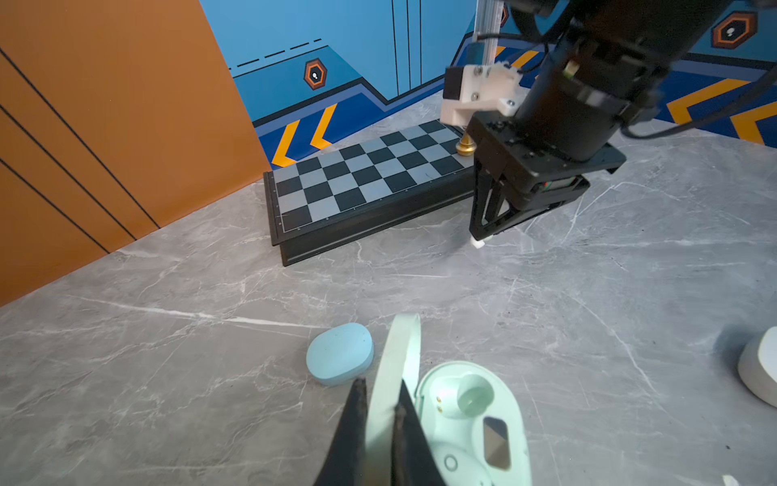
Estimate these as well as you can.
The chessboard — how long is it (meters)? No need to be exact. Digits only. 0.27
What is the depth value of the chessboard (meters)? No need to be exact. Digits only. 0.36
